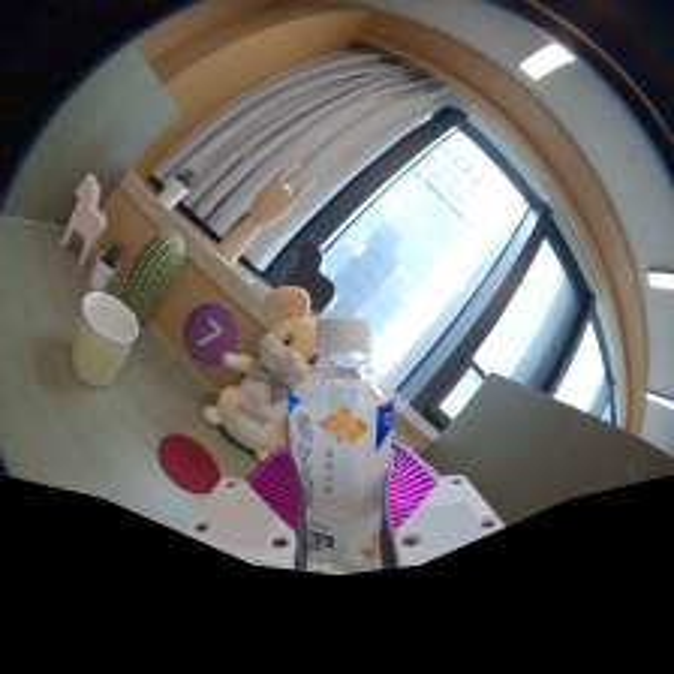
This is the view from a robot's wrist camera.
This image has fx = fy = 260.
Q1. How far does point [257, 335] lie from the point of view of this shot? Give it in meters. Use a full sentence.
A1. The camera is separated from point [257, 335] by 0.462 m.

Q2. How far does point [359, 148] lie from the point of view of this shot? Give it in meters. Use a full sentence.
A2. The camera is separated from point [359, 148] by 0.779 m.

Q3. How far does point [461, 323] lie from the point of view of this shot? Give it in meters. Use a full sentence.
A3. The camera is separated from point [461, 323] by 1.139 m.

